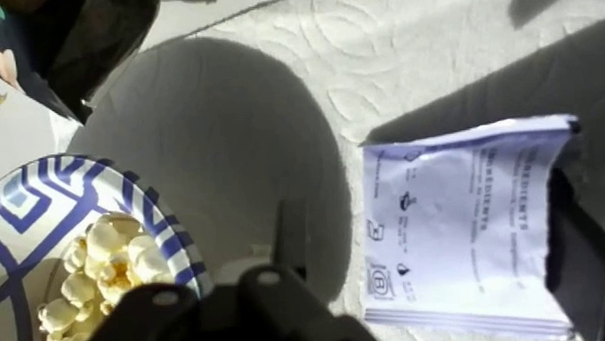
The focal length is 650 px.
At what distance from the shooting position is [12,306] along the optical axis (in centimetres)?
29.6

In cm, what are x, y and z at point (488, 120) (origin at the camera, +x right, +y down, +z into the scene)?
(6.1, -1.6, 21.2)

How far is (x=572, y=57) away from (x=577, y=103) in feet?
0.047

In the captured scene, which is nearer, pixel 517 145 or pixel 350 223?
pixel 517 145

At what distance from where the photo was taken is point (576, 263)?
0.145 metres

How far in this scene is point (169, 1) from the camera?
291 mm

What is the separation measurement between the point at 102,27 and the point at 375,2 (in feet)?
0.342

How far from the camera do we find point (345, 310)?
0.236m

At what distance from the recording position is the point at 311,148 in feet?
0.813

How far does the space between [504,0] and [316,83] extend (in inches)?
2.93

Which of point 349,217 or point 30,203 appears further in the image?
point 30,203

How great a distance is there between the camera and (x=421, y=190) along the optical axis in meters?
0.180

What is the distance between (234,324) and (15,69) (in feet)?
0.570

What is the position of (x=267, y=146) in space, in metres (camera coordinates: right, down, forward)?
(-0.014, -0.010, 0.258)

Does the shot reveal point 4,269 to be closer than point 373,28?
No

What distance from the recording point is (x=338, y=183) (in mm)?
241

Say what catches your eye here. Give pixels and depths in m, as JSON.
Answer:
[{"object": "blue packet", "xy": [463, 235], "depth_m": 0.175}]

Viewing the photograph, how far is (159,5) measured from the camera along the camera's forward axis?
0.879 ft
